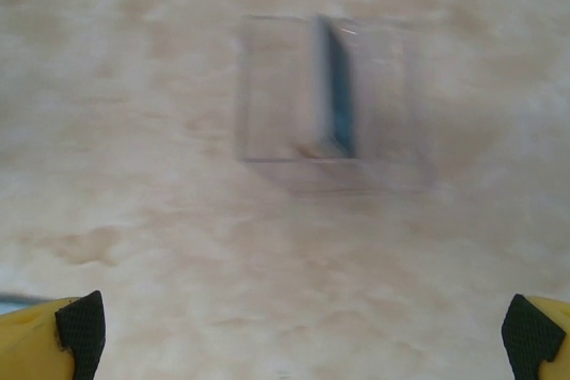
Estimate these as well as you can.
remaining stroke from the jaw tips to the thin bluish credit card near (337,96) - 16.8cm.
the thin bluish credit card near (337,96) offset left or right of the jaws - 2.3cm to the right.
